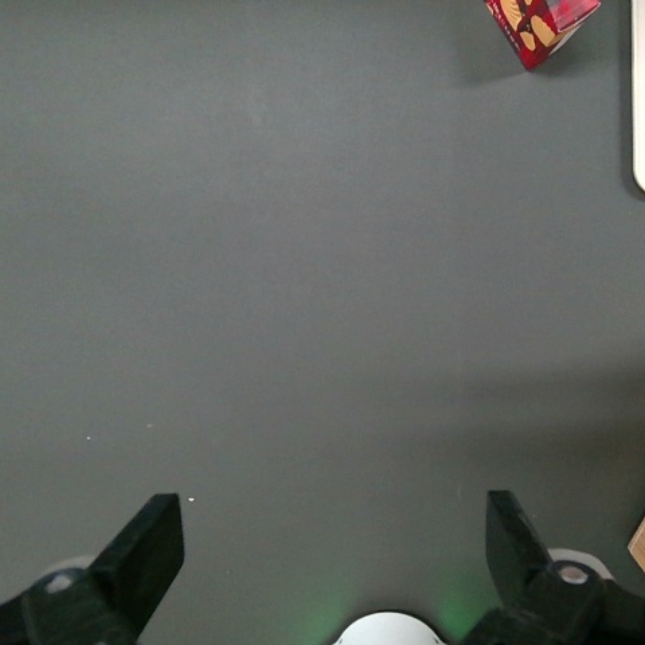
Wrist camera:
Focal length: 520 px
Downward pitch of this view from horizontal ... 76 deg
